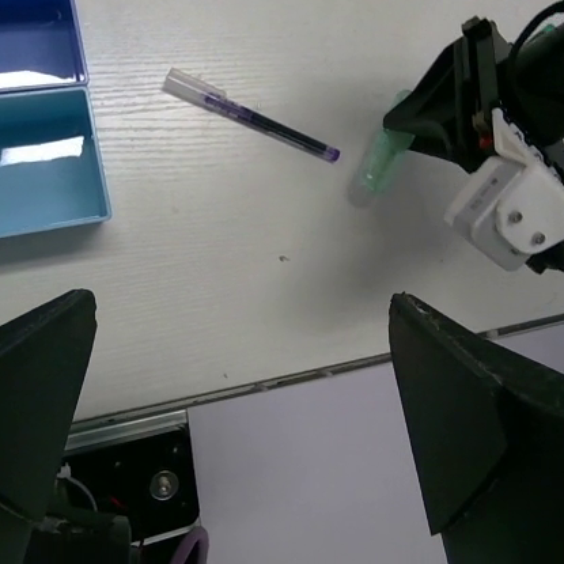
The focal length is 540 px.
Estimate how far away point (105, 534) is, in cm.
24.7
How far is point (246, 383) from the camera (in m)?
0.397
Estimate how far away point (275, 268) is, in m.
0.403
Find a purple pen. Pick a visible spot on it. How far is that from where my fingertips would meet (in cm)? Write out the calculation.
Where the fingertips would meet: at (239, 303), depth ≈ 14.9 cm
Purple pen: at (180, 84), depth ≈ 37.4 cm
Forward = object depth - fingertip depth = 37.4 - 14.9 = 22.5 cm
Right of the fingertips ≈ -5.0 cm
Down from the fingertips ≈ -12.8 cm
Straight-line distance = √(forward² + right² + down²) = √(22.5² + (-5.0)² + (-12.8)²) = 26.4 cm
